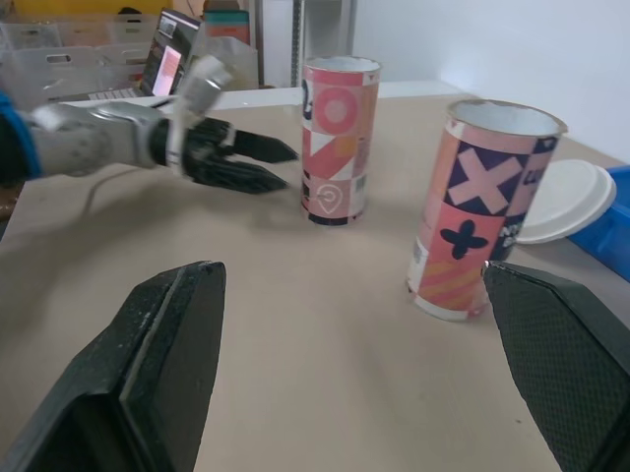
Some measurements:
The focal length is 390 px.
Give me the depth of the cross-marked tube near (x=477, y=206). Measure in mm. Just the number.
Answer: 235
Which is the closer of the two, point (x=609, y=147) or point (x=338, y=391)?
Answer: point (x=338, y=391)
What is the direct line distance between the cross-marked tube near (x=477, y=206) and point (x=489, y=210), in mm? Just the number.
Answer: 7
Estimate how far from the lens point (x=508, y=347) is. Measure in mm. Just the number.
Answer: 91
I'd like the distance from the camera to point (x=511, y=152). Measure in mm. Just the number.
Answer: 214
is point (x=56, y=145) more distant from the lens than point (x=489, y=210)
(yes/no)
Answer: Yes
I'm wondering how far point (x=338, y=391) is from point (x=133, y=352). Measure in mm. Just the number.
Answer: 201
What's the camera's distance to point (x=133, y=352), in mm? Just the number.
Answer: 58
